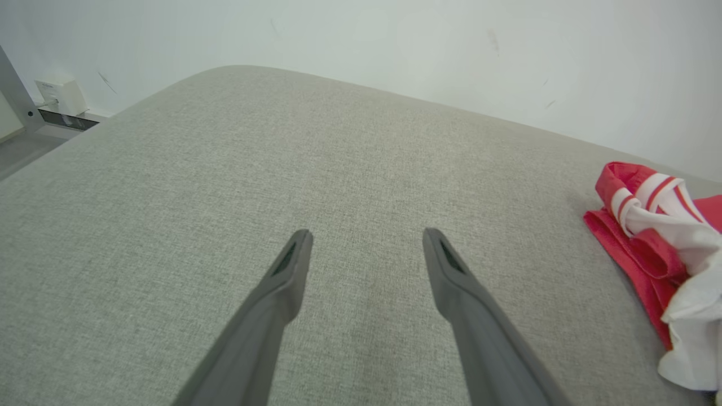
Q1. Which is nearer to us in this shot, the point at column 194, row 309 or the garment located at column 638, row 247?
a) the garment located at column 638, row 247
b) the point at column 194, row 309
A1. b

